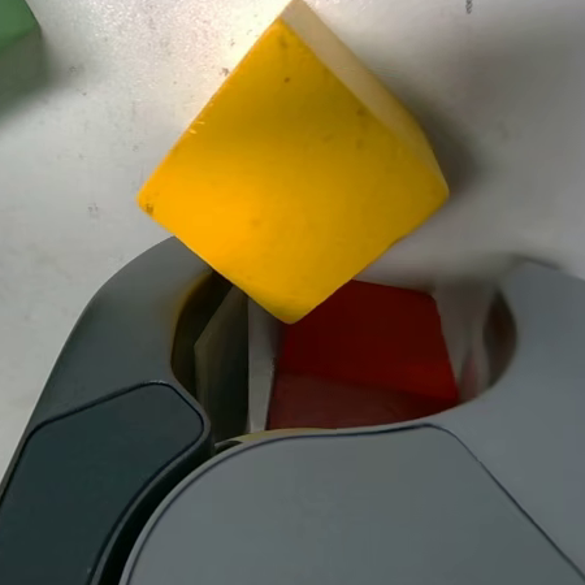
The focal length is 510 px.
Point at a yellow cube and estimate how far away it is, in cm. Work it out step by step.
Location: (303, 170)
Edges: (213, 96), (384, 250)
Size in pixels = sqrt((384 - 213)^2 + (250 - 96)^2) = 230 px
Real size: about 3.7 cm
Depth = focal length * real size / size in pixels = 510 * 3.7 / 230 = 8.2 cm
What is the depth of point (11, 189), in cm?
14.0
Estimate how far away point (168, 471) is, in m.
0.07
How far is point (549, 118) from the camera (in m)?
0.11
